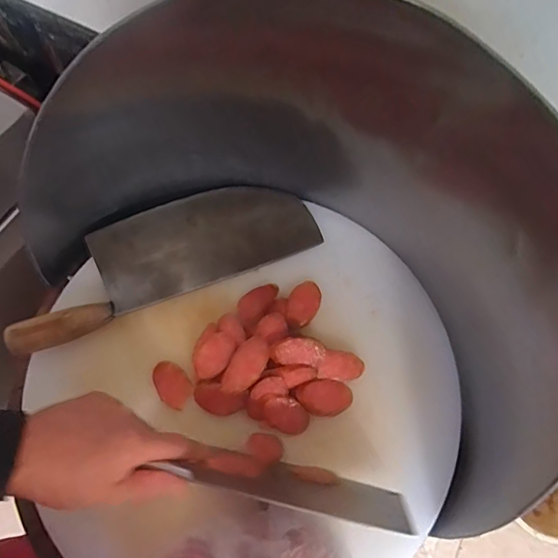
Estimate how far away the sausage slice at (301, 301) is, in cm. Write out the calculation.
Edge pixels: (303, 281), (303, 327)
Physical size ~ 4.8 cm
Apparent size = 327 - 281 = 46 px
Focal length ~ 460 px
Distance from the camera = focal length * physical size / apparent size = 460 * 4.8 / 46 = 48.0 cm
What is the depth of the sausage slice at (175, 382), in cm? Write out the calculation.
Edge pixels: (173, 362), (173, 409)
Physical size ~ 4.7 cm
Apparent size = 409 - 362 = 47 px
Distance from the camera = focal length * physical size / apparent size = 460 * 4.7 / 47 = 46.0 cm
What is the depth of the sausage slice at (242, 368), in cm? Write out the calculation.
Edge pixels: (262, 338), (229, 393)
Physical size ~ 6.2 cm
Apparent size = sqrt((262 - 229)**2 + (393 - 338)**2) = 64 px
Distance from the camera = focal length * physical size / apparent size = 460 * 6.2 / 64 = 44.6 cm
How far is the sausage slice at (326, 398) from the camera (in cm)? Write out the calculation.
Edge pixels: (294, 396), (352, 396)
Physical size ~ 5.6 cm
Apparent size = 352 - 294 = 58 px
Distance from the camera = focal length * physical size / apparent size = 460 * 5.6 / 58 = 44.4 cm
